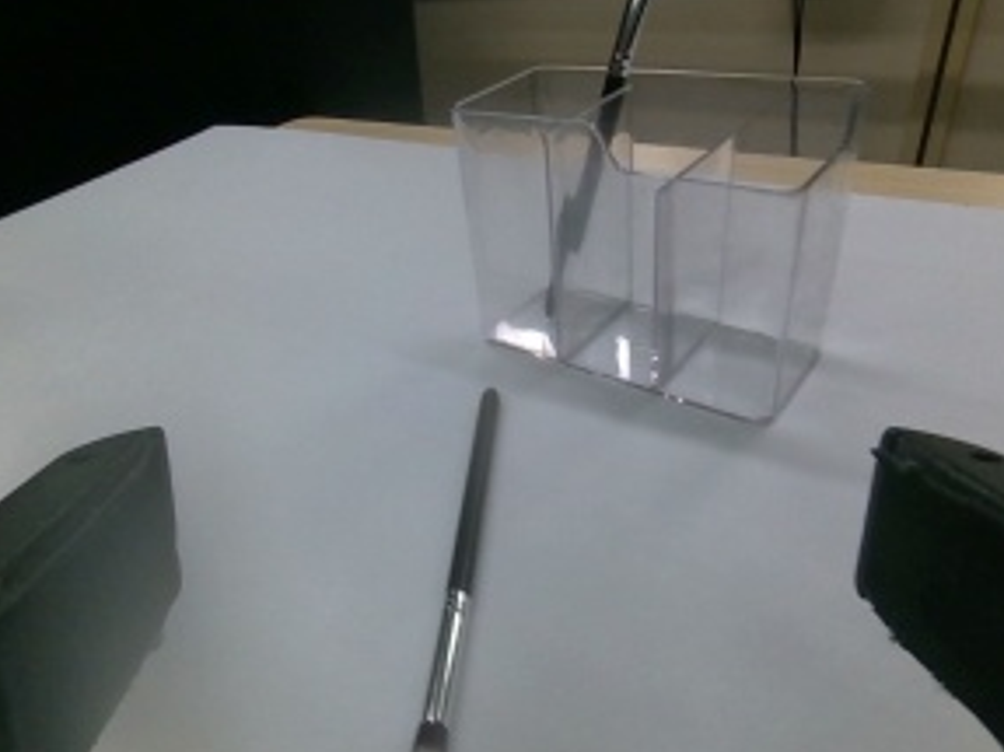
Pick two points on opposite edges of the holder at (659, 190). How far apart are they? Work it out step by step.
Actual size ≈ 11.5 cm
Edges: (642, 387), (661, 73)
Size in pixels = √((661 - 642)² + (387 - 73)²) = 315 px
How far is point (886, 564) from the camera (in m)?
0.080
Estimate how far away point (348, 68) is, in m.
1.264
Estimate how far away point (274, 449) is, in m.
0.290
